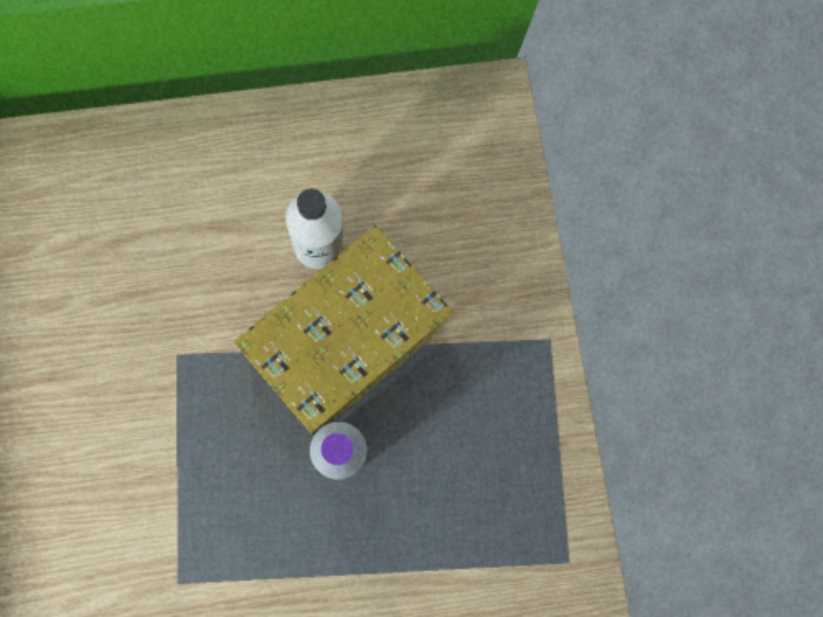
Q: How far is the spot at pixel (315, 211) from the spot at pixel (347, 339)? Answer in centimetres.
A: 13.7 centimetres
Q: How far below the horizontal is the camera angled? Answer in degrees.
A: 76°
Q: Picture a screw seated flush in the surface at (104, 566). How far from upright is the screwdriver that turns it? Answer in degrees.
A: 0°
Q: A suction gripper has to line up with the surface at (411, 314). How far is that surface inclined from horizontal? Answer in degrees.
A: 0°
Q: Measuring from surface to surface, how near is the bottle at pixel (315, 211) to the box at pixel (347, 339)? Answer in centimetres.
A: 1.7 centimetres
